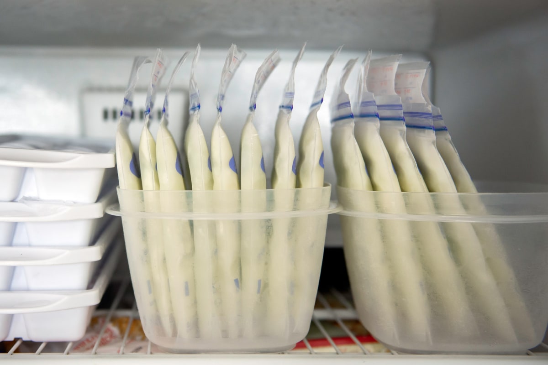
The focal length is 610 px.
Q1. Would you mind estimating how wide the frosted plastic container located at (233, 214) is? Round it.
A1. 13 centimeters

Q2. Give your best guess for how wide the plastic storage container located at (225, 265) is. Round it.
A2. 12 centimeters

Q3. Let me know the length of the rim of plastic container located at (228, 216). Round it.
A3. 15 centimeters

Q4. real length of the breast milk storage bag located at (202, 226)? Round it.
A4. 19 centimeters

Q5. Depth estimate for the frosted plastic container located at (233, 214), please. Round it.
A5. 38 centimeters

